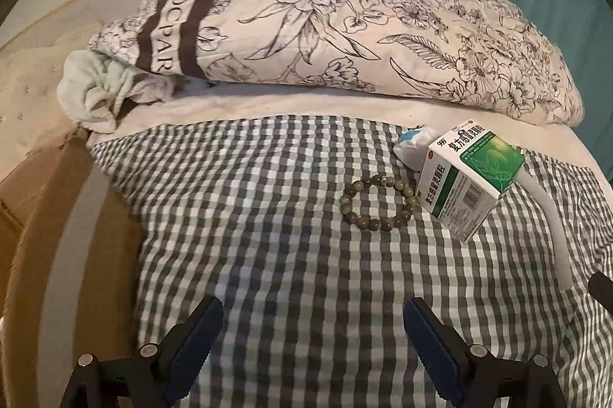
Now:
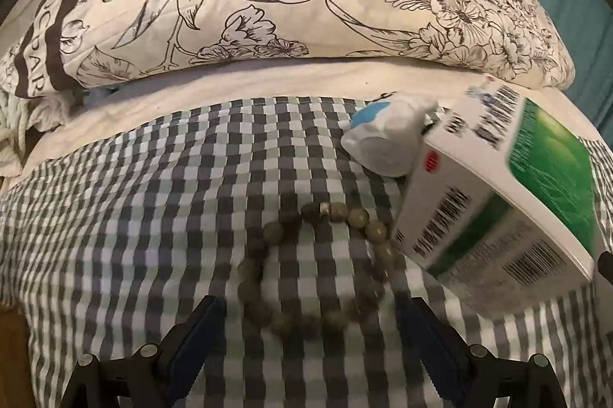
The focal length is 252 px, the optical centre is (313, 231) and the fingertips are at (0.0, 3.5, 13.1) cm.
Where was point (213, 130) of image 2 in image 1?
[320, 131]
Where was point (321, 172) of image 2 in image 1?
[382, 163]
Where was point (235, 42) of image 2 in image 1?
[331, 77]
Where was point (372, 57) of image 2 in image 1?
[415, 98]
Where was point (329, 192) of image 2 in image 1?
[386, 172]
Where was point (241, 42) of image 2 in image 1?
[335, 77]
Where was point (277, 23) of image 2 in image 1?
[359, 70]
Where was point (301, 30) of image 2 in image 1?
[373, 76]
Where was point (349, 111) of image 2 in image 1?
[398, 133]
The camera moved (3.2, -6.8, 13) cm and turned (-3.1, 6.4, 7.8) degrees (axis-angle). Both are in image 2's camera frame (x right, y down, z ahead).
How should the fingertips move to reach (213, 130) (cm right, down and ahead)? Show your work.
In image 1: (320, 131)
Lens distortion: too large to triangulate
Estimated depth ≈ 17.1 cm
Right of the camera ≈ -7.6 cm
Down from the camera ≈ -7.8 cm
From the fingertips = (right, down, depth) − fingertips = (-7.6, -7.8, 17.1) − (0.0, 3.5, 13.1) = (-7.6, -11.3, 4.0) cm
Would closing now pinch that exact spot? no
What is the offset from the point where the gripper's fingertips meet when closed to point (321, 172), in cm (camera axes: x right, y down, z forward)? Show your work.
In image 1: (382, 163)
Lens distortion: too large to triangulate
Estimated depth ≈ 15.3 cm
Right of the camera = (x − centre x) × depth ÷ focal length = (321 − 313) × 15.3 ÷ 252 = 0.5 cm
Down from the camera = (y − centre y) × depth ÷ focal length = (172 − 231) × 15.3 ÷ 252 = -3.6 cm
From the fingertips = (right, down, depth) − fingertips = (0.5, -3.6, 15.3) − (0.0, 3.5, 13.1) = (0.5, -7.1, 2.2) cm
Would closing now pinch that exact spot? no
